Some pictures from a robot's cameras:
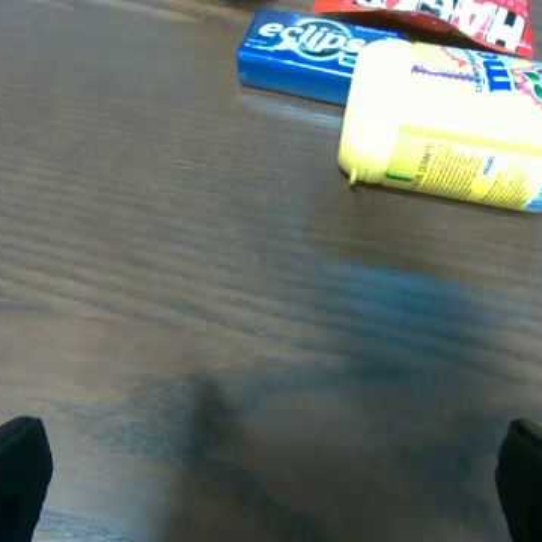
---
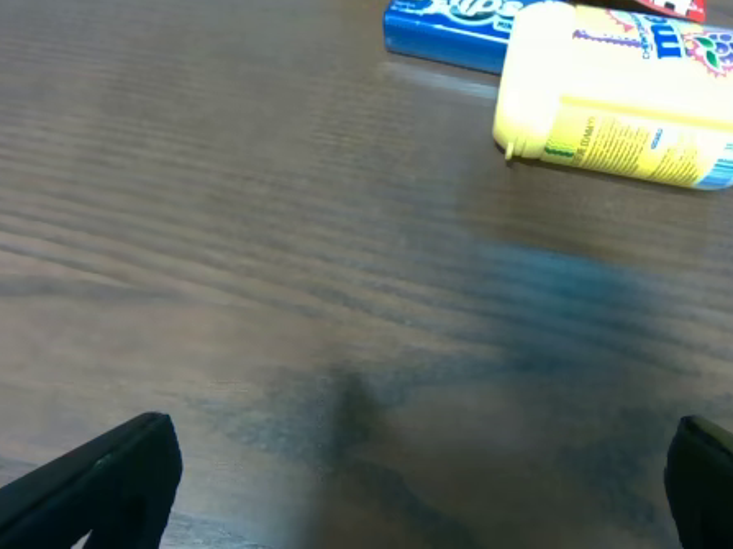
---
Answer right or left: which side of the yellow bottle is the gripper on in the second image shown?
left
